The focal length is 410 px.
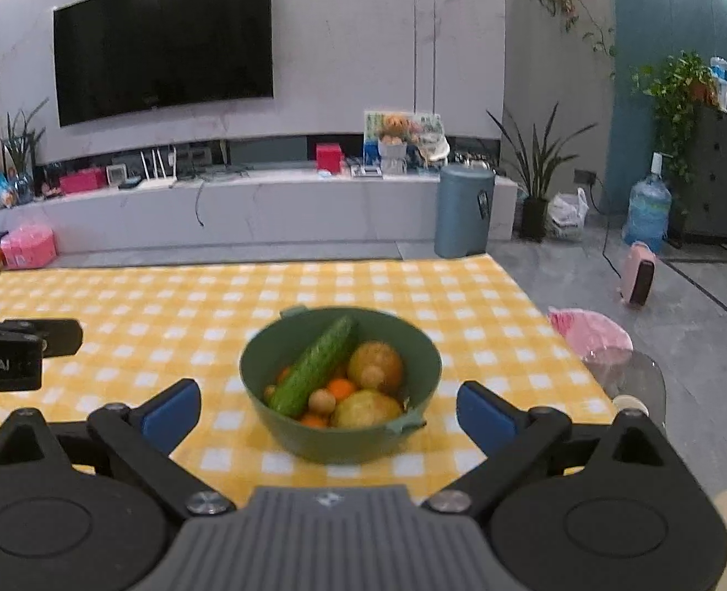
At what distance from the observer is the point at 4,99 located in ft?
5.028

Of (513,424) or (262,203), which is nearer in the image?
(513,424)

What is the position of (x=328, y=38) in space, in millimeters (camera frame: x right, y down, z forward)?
(-147, -1236, 1714)

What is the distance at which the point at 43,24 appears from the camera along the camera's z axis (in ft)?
4.521

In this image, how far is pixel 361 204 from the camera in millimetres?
1889

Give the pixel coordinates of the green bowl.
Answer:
(336, 438)

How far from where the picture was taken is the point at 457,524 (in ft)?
0.170

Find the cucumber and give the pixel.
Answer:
[316,367]

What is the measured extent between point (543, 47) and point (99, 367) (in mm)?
2402

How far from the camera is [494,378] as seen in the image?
1.617ft

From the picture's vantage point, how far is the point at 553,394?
1.517 feet

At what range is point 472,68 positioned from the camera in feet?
6.084

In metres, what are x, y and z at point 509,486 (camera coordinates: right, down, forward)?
(0.026, 0.033, 0.064)

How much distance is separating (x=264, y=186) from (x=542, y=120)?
60.85 inches

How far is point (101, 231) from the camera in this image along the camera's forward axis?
179.4cm

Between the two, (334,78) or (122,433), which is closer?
(122,433)

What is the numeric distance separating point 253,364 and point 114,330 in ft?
1.002

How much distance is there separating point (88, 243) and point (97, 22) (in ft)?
3.885

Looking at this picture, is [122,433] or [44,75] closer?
[122,433]
